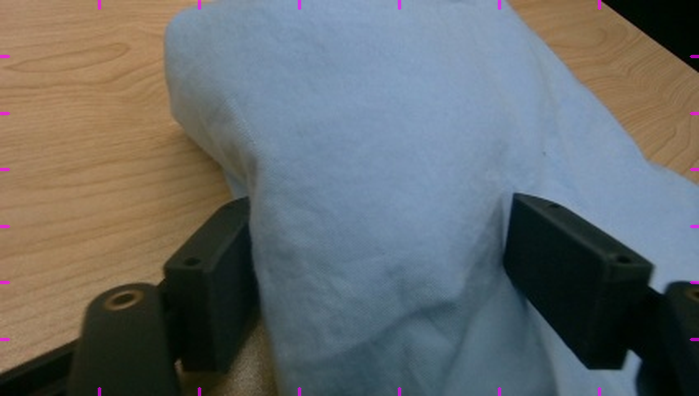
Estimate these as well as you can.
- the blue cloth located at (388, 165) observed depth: 7.8 centimeters
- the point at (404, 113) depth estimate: 8.4 centimeters
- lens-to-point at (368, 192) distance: 7.4 centimeters
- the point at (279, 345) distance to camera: 6.8 centimeters
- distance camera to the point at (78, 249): 9.1 centimeters
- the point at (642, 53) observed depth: 29.7 centimeters
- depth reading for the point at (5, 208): 9.2 centimeters
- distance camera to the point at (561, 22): 28.1 centimeters
